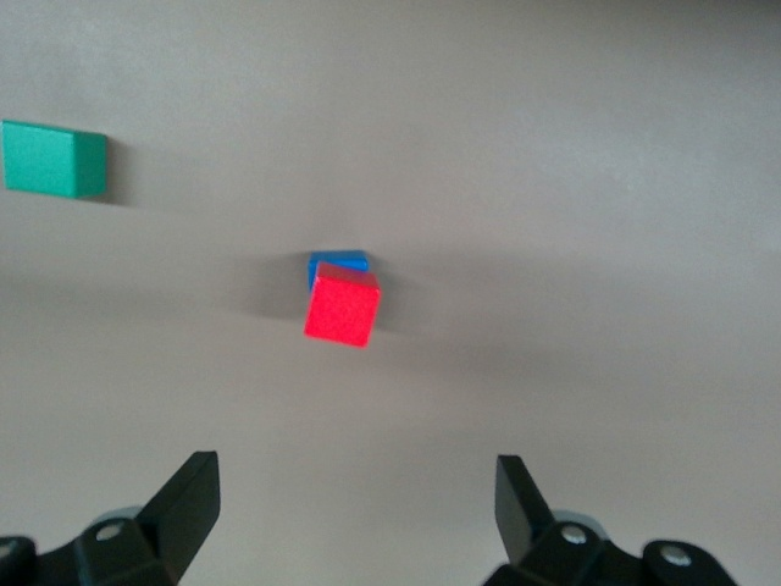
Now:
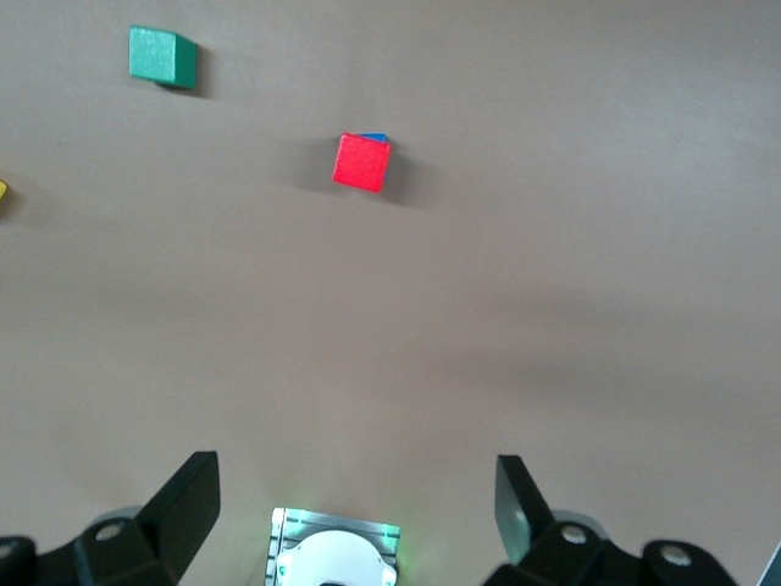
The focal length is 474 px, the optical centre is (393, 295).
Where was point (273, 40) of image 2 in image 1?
[214, 133]
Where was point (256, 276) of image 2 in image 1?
[200, 421]
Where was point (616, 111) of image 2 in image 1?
[635, 217]
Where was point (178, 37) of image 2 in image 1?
[77, 134]
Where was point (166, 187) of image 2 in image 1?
[70, 319]
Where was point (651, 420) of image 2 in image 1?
hidden
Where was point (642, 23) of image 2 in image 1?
[665, 119]
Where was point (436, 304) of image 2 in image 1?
[427, 439]
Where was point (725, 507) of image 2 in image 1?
out of view
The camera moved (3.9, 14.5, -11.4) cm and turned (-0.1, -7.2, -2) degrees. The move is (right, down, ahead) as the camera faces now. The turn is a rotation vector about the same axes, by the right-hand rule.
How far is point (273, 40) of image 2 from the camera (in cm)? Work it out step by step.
In image 1: (214, 133)
Lens distortion: small
Without the rotation = (214, 133) rotated by (0.1, 7.2, 2) degrees = (285, 133)
Shift in y = 133 - 40 = 93 px
Pixels from centre = 133 - 295 = -162 px
Depth = (focal length * move down - pixels from centre * move ahead) / shift = (474 * 14.5 - (-162) * (-11.4)) / 93 = (6873 - 1846.8) / 93 = 5026.2 / 93 = 54.0 cm
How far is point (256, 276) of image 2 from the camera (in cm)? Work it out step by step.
In image 1: (200, 421)
Lens distortion: small
Without the rotation = (200, 421) rotated by (0.1, 7.2, 2) degrees = (262, 409)
Shift in y = 409 - 276 = 133 px
Pixels from centre = 409 - 295 = 114 px
Depth = (focal length * move down - pixels from centre * move ahead) / shift = (474 * 14.5 - 114 * (-11.4)) / 133 = (6873 - (-1299.6)) / 133 = 8172.6 / 133 = 61.4 cm
